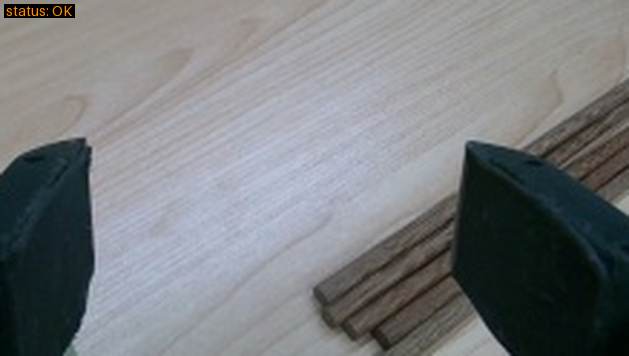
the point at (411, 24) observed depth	29.5 cm
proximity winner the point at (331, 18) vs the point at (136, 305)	the point at (136, 305)
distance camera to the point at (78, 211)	9.0 cm
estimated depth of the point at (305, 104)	25.5 cm
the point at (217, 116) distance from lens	24.2 cm
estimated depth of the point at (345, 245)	22.4 cm
